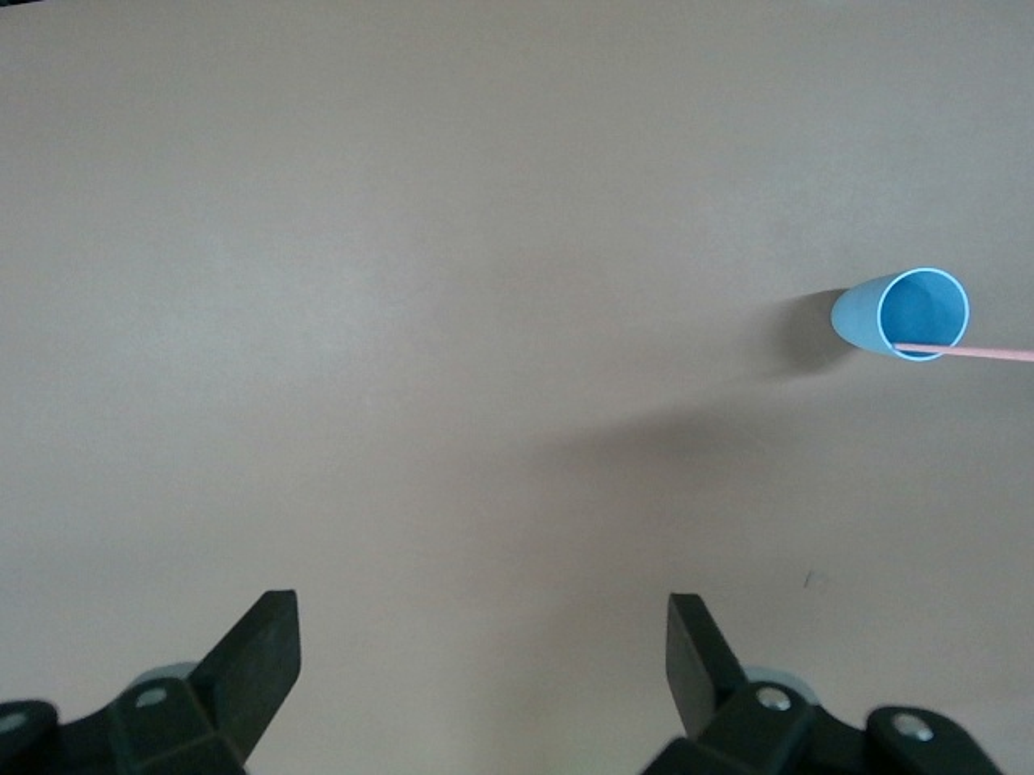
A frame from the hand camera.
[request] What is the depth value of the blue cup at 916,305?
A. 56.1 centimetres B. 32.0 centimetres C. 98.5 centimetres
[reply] A
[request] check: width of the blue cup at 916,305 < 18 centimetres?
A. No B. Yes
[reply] B
